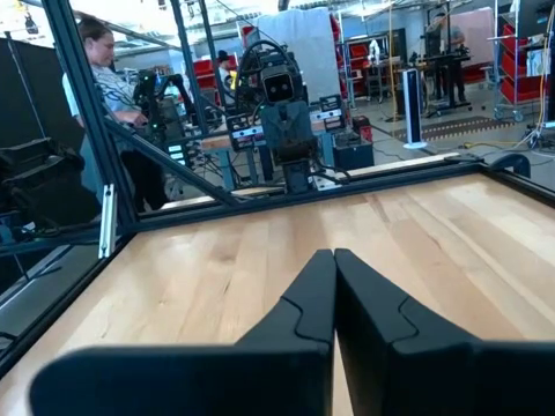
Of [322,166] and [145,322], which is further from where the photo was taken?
[322,166]

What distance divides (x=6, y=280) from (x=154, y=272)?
100.46 inches

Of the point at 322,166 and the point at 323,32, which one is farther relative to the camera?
the point at 323,32

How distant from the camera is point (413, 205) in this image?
65.3 centimetres

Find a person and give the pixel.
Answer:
[102, 69]

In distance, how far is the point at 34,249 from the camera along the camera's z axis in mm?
818

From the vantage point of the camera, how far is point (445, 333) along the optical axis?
6.0cm

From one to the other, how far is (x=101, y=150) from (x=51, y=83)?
3.244m

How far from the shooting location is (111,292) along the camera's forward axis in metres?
0.554

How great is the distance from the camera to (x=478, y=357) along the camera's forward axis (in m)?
0.038

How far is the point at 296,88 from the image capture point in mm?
603

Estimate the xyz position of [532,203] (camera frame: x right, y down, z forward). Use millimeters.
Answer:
(396, -6, 562)

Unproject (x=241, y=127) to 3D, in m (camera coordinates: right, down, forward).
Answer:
(-0.058, -0.130, 0.616)

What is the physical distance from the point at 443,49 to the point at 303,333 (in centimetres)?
521.9

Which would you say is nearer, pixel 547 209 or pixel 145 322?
pixel 145 322

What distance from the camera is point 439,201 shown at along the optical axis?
642 mm

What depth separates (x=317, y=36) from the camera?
2718mm

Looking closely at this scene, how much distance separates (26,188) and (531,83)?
15.107ft
